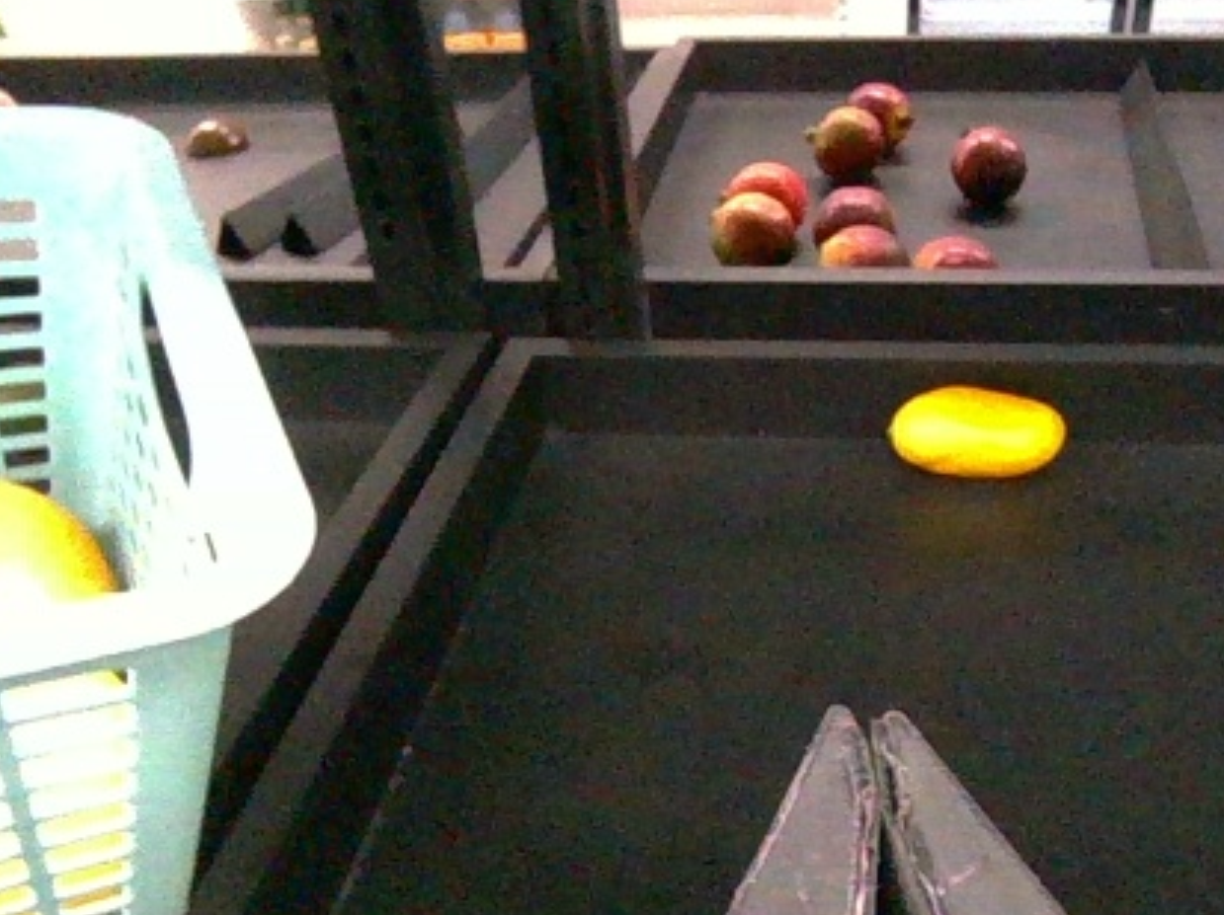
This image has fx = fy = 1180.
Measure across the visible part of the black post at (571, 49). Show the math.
Real size ≈ 6.4 cm
Edges: (529, 54), (620, 45)
Size in pixels = √((620 - 529)² + (54 - 45)²) = 91 px
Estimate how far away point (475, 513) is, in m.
0.766
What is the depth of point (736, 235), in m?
1.074
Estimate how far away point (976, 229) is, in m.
1.165
